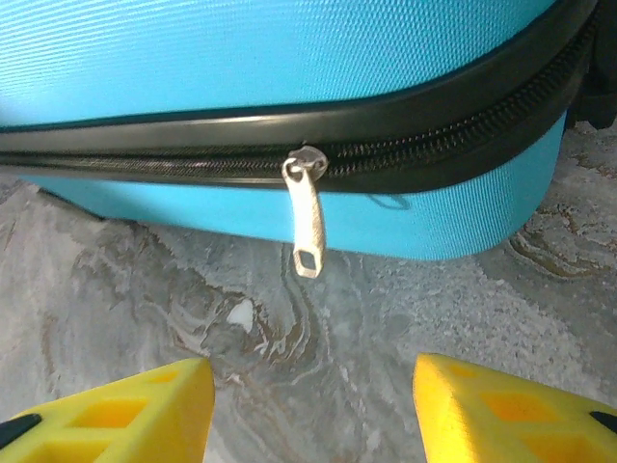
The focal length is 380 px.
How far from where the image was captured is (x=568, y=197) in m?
0.172

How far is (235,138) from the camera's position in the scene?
4.78 inches

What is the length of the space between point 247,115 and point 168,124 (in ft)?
0.109

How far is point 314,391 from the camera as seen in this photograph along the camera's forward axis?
187mm

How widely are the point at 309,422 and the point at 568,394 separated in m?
0.136

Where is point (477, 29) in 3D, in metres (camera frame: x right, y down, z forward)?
(0.037, -0.044, 0.082)

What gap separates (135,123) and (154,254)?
188 millimetres

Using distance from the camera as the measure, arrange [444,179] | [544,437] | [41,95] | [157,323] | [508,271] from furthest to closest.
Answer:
[157,323]
[508,271]
[41,95]
[444,179]
[544,437]

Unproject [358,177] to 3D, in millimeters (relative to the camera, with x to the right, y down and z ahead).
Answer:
(14, -16, 112)

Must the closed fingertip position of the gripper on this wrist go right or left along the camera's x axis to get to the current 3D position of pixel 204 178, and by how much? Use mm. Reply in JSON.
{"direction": "left", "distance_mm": 39}

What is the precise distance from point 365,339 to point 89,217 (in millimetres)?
334

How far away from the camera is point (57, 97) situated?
0.144m

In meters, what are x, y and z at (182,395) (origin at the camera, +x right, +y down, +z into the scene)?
(-0.025, 0.033, 0.074)

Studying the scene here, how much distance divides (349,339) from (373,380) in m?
0.024

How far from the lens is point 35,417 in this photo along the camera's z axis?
2.52 inches

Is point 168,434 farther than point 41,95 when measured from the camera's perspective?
No

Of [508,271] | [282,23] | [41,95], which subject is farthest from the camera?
[508,271]

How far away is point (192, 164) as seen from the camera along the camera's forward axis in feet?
0.450

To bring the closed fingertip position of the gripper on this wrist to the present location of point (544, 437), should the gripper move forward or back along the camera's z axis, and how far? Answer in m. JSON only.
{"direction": "back", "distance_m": 0.035}

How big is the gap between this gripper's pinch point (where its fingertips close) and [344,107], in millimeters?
69

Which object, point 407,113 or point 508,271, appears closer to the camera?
point 407,113

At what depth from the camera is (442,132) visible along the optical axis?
0.331 ft

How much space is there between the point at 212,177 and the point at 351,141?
2.12 inches

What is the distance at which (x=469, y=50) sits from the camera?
0.280 feet

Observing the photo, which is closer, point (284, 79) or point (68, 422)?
point (68, 422)

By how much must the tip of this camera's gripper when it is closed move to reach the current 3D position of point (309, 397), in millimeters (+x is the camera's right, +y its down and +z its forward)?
(-1, 47, 93)

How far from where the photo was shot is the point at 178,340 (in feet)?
0.810
